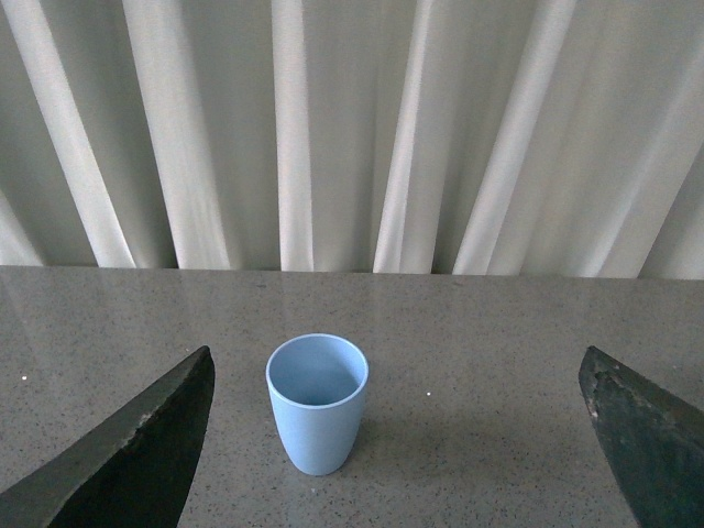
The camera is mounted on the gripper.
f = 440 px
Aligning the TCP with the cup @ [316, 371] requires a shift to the left.
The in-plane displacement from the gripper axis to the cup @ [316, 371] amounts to 2in left and 8in down.
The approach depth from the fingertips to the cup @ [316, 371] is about 8in.
